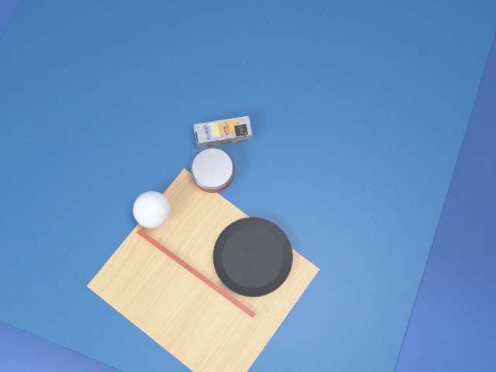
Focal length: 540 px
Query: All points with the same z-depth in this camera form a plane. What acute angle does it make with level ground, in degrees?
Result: 15°
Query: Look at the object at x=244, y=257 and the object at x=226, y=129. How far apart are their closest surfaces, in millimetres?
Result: 158 mm
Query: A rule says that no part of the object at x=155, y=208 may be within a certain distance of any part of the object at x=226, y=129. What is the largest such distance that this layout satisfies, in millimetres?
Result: 121 mm
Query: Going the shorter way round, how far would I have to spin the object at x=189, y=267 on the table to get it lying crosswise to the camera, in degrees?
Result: 35°
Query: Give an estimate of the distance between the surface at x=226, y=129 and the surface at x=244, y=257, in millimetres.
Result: 252 mm
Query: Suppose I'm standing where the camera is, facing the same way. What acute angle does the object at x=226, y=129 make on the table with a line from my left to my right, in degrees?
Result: 11°
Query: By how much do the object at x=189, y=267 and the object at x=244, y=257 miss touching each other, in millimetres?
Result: 11 mm
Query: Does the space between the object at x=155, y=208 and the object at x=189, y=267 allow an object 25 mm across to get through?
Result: no
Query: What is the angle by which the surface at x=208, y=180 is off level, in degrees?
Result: 0°
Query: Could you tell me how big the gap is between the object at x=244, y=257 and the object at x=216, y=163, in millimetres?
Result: 66 mm
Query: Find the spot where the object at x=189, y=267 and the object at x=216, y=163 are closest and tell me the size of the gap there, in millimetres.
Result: 130 mm
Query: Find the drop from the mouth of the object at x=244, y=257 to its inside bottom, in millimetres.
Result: 11 mm
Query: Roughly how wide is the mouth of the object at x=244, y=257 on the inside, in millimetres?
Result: 146 mm
